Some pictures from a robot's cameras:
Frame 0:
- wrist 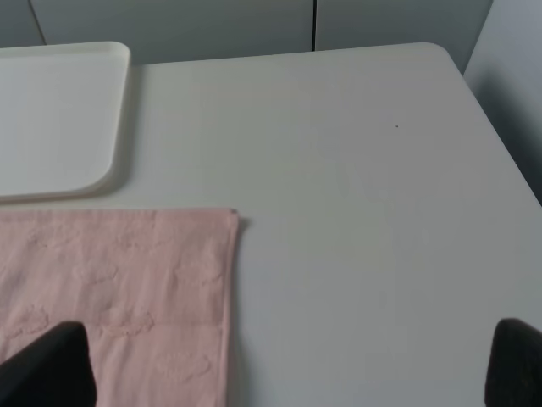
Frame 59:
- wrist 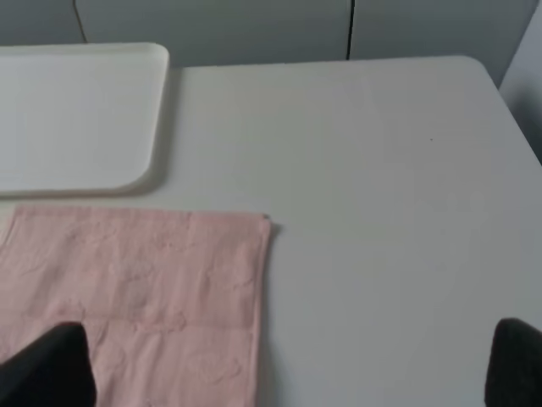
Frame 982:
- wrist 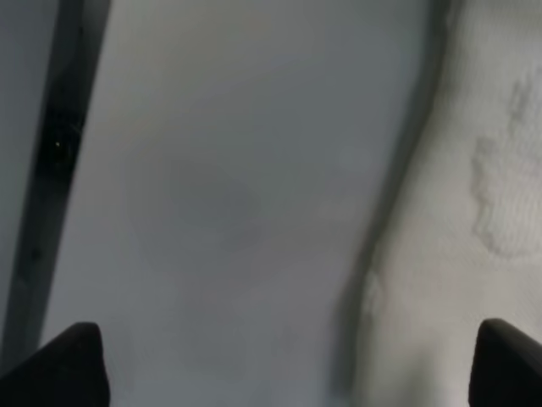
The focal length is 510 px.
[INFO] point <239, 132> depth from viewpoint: 13 cm
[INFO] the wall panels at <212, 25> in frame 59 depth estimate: 70 cm
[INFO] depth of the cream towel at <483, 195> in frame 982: 13 cm
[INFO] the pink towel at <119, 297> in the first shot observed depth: 42 cm
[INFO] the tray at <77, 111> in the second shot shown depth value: 59 cm
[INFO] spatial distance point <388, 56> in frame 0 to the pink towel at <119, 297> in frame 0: 44 cm
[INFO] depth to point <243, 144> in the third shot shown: 13 cm
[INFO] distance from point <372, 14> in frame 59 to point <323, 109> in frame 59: 20 cm
